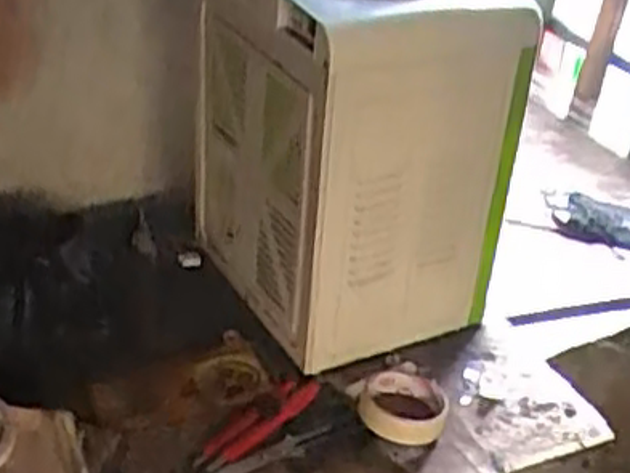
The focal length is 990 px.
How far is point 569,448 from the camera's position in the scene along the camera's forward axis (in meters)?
0.883

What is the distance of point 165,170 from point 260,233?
0.701 ft

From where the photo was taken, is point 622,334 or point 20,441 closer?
point 20,441

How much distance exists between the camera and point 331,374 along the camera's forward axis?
35.96 inches

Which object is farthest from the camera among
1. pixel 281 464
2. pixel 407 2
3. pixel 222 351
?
pixel 222 351

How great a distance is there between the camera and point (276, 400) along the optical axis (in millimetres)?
902

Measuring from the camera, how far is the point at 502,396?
36.39 inches

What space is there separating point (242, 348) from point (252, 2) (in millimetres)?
328

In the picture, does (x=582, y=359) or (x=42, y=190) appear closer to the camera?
(x=42, y=190)

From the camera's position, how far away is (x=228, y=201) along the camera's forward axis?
1.062 m

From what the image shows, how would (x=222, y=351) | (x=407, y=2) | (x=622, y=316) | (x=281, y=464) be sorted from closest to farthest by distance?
(x=407, y=2) < (x=281, y=464) < (x=222, y=351) < (x=622, y=316)

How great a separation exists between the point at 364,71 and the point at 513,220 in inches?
37.32

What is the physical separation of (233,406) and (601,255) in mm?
914

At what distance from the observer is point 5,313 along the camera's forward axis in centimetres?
93.2

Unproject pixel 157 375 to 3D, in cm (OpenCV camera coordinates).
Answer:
(-14.5, 12.9, 92.8)

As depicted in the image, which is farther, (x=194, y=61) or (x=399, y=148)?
(x=194, y=61)

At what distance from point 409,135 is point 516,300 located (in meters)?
0.887

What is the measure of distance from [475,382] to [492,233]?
149mm

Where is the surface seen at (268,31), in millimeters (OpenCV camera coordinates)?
(-38, -170, 831)

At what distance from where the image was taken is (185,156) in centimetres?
112.0

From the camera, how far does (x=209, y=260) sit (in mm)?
1065

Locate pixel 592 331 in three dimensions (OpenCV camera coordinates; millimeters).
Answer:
(465, 158, 1640)

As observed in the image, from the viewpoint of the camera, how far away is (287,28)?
30.89 inches
